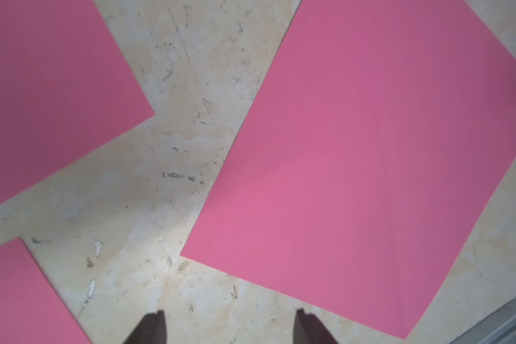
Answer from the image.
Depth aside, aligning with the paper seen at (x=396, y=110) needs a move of 102 mm right and 44 mm up.
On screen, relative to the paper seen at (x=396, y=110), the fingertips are lower.
